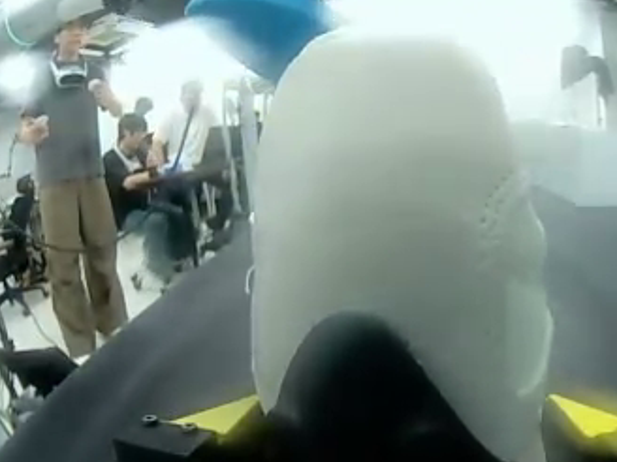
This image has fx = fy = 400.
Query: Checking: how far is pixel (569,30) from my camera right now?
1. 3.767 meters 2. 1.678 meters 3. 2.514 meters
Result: 1.
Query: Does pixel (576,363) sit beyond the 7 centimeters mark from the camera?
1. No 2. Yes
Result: 2.
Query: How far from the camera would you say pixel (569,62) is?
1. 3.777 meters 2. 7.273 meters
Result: 1.
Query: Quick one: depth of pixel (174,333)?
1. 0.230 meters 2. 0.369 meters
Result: 1.
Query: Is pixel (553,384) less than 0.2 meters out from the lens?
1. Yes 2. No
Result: 1.
